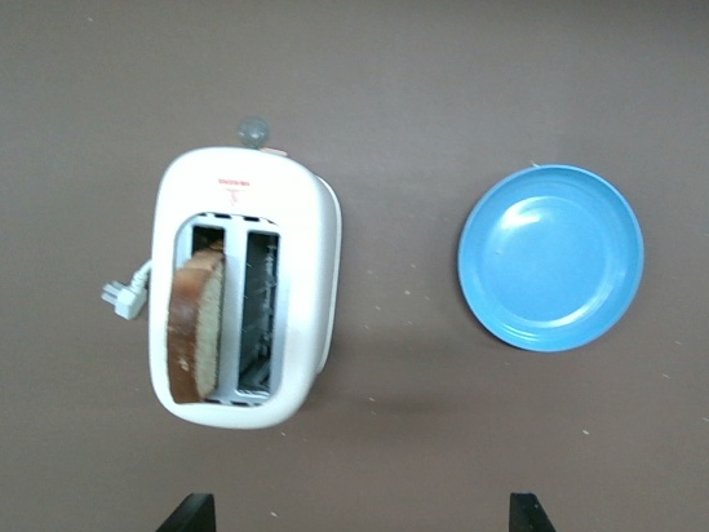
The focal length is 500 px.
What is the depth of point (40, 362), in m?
0.548
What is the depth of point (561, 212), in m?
0.542
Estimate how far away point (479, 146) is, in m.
0.535
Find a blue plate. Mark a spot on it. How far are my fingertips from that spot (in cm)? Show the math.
Where the fingertips would meet: pixel (364, 504), depth ~ 16.4 cm
Blue plate: pixel (550, 255), depth ~ 55.0 cm
Forward = object depth - fingertip depth = 55.0 - 16.4 = 38.6 cm
Right of the fingertips ~ 18.1 cm
Down from the fingertips ~ -12.9 cm
Total distance = sqrt(forward**2 + right**2 + down**2) = sqrt(38.6**2 + 18.1**2 + (-12.9)**2) = 44.5 cm
